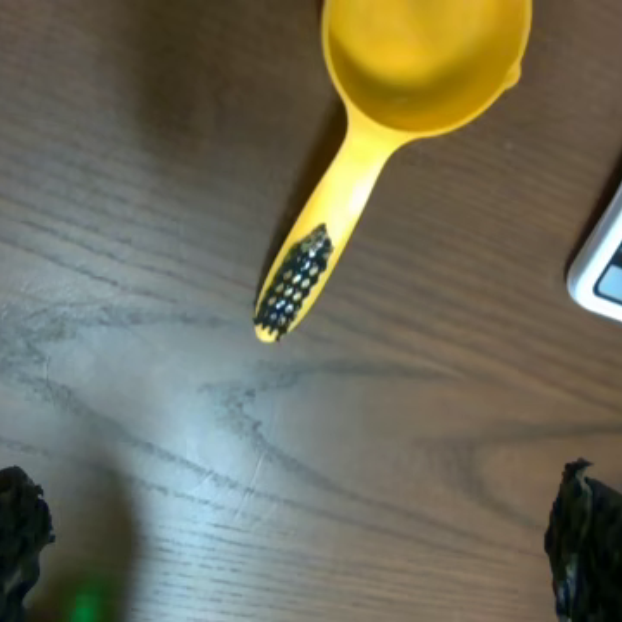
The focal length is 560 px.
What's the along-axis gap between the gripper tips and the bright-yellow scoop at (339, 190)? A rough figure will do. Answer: Along the gripper's pointing direction, the bright-yellow scoop at (339, 190) lies ahead of the fingertips by 5 in.
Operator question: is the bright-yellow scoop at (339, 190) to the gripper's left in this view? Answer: No.
